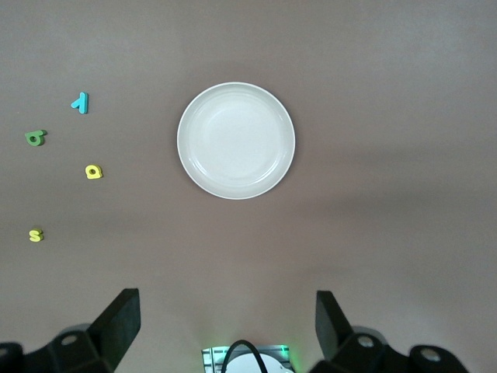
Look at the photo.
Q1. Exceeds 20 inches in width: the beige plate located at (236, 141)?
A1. no

